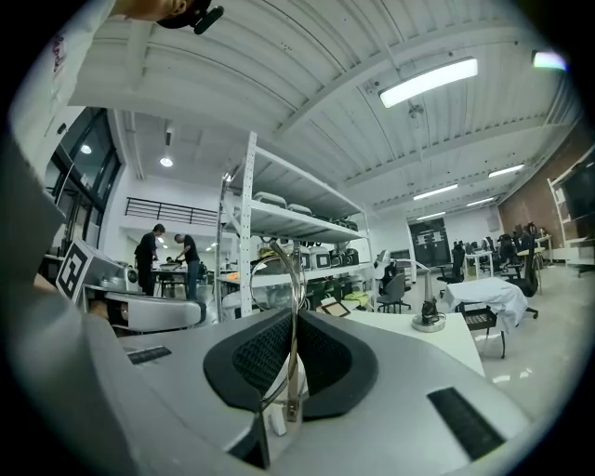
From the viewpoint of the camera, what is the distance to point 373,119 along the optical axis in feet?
4.781

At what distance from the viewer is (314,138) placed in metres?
1.850

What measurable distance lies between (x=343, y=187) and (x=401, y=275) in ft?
7.096

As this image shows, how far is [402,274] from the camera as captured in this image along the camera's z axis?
176.3cm

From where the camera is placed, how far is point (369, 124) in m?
1.546

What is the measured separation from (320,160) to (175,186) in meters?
5.843

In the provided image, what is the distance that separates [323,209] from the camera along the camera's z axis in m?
1.963

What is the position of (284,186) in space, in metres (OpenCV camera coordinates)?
(-0.134, -0.492, 1.322)

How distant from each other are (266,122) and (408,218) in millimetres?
5132

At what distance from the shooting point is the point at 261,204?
779mm

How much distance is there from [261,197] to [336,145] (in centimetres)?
177.4

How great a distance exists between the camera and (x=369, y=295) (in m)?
1.608

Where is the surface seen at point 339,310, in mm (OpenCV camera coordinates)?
(245, 434, 741)

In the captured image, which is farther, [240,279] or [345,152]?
[345,152]

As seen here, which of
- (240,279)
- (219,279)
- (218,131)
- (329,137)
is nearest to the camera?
(240,279)

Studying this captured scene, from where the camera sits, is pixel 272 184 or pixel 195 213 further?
pixel 195 213

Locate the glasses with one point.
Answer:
(296, 279)

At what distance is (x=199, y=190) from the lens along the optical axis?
16.764 ft
